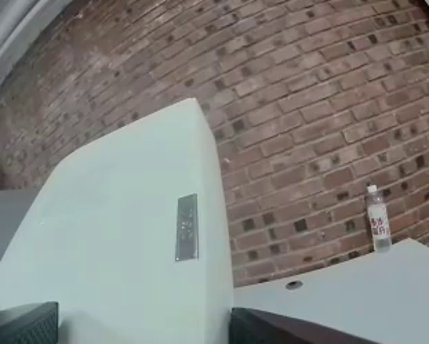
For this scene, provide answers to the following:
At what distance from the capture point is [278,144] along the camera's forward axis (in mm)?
786

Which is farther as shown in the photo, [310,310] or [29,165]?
[29,165]

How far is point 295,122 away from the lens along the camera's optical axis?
0.779 metres

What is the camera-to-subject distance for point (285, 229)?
2.541 ft

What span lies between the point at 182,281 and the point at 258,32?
3.128 ft

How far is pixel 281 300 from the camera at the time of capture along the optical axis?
613 millimetres

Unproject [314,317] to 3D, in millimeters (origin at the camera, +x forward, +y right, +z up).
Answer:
(482, 292, -358)

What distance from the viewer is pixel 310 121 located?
771 millimetres

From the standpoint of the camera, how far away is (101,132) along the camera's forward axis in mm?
903

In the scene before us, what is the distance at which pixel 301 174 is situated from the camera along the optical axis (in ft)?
2.533

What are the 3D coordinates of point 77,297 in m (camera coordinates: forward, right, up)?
(0.076, -0.065, -0.063)

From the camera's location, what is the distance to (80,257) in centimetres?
9.1

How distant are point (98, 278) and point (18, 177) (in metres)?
1.564

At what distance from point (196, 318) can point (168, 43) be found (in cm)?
101.5

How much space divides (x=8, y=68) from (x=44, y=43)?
47.6 centimetres

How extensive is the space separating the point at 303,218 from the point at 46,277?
31.83 inches

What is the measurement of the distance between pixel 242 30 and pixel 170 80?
35.0 cm

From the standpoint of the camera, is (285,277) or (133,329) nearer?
(133,329)

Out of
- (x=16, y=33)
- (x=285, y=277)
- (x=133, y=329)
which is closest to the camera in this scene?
(x=133, y=329)

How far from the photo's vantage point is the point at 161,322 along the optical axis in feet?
0.219

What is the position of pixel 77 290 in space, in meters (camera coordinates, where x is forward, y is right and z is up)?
(0.079, -0.066, -0.060)

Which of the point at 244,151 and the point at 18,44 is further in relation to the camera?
the point at 18,44

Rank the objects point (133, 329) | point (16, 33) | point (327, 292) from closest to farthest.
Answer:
point (133, 329), point (327, 292), point (16, 33)
